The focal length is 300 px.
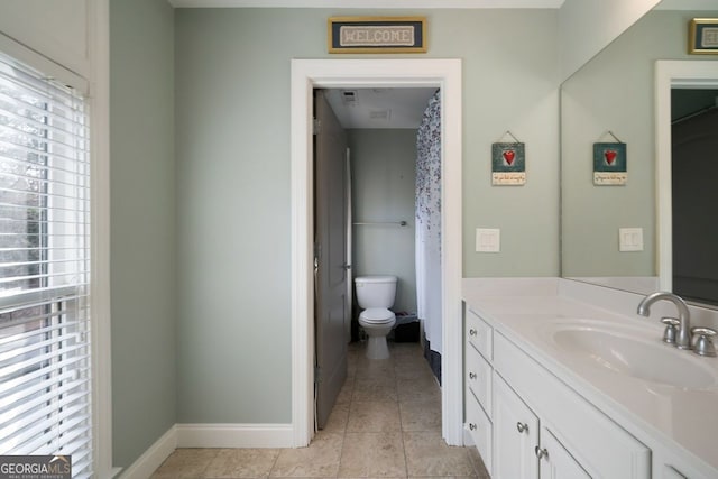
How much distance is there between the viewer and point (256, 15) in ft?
5.50

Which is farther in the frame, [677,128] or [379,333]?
[379,333]

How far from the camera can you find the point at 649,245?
119 centimetres

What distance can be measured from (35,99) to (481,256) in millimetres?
2008

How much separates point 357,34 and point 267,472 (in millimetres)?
2368

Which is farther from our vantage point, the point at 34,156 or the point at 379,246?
the point at 379,246

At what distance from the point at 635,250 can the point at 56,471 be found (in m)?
2.39

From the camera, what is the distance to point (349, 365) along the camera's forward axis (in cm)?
278

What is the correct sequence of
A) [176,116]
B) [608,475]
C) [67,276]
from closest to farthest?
[608,475], [67,276], [176,116]

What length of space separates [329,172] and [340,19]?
2.81ft

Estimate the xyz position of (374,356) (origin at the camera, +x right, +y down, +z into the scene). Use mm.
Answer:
(148, 1143, 2914)

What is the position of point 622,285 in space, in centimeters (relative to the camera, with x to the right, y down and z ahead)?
(115, 20, 130)

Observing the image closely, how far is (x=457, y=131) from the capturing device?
166 centimetres

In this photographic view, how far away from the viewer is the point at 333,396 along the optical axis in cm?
207

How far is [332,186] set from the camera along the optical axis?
213cm

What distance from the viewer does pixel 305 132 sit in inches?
66.2

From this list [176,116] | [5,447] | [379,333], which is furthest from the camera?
[379,333]

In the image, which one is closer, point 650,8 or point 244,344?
point 650,8

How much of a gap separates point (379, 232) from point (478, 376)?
7.23 ft

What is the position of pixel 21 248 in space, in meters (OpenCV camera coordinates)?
(-1.08, 0.03, 0.96)

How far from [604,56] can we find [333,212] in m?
1.67

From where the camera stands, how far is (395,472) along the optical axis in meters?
1.48

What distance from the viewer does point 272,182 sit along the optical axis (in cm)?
170
